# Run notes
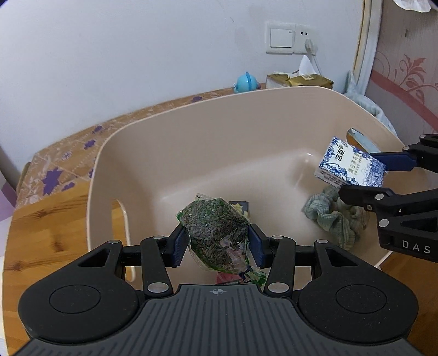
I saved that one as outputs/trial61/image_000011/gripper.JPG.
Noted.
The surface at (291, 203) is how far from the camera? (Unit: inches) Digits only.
10.0
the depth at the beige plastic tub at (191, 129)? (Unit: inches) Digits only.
8.8
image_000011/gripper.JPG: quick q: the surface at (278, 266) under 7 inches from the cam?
yes
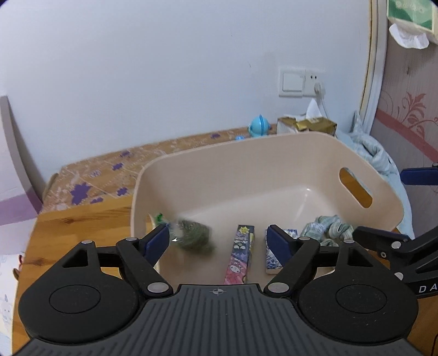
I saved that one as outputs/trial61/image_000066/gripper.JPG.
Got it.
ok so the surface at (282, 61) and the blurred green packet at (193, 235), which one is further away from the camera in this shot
surface at (282, 61)
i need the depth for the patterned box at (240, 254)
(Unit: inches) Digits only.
9.8
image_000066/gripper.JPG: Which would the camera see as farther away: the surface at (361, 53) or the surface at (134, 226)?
surface at (361, 53)
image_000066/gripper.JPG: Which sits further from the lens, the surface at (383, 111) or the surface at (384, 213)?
surface at (383, 111)
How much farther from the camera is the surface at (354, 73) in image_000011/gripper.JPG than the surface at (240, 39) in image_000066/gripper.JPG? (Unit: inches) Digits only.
5.5
